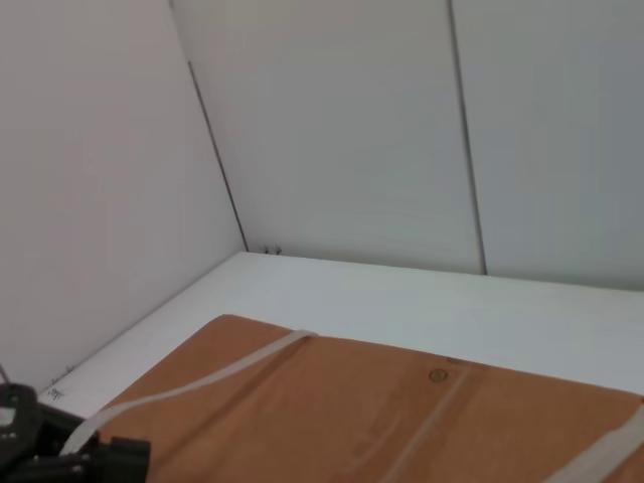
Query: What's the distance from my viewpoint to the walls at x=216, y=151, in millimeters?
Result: 872 mm
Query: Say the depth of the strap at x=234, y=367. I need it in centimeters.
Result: 64.6 cm
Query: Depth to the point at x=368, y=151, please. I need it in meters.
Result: 0.708 m
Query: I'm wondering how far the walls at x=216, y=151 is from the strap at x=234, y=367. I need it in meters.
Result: 0.352 m
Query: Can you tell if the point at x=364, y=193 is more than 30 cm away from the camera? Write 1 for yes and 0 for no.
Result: 1
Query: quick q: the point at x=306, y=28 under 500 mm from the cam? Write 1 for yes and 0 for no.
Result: 0
